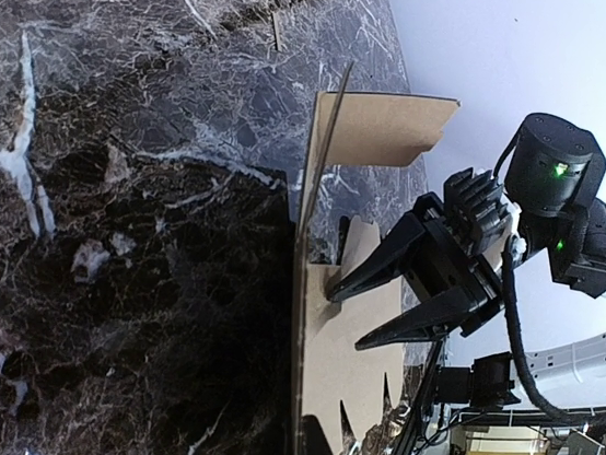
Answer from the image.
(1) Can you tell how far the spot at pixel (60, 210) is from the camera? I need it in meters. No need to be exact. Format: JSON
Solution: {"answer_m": 0.11}
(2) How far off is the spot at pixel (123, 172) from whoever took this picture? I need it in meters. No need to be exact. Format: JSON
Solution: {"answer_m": 0.13}
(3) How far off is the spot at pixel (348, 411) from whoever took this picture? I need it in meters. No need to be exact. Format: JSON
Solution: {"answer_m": 0.28}
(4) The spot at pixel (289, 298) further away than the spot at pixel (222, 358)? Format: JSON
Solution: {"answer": true}
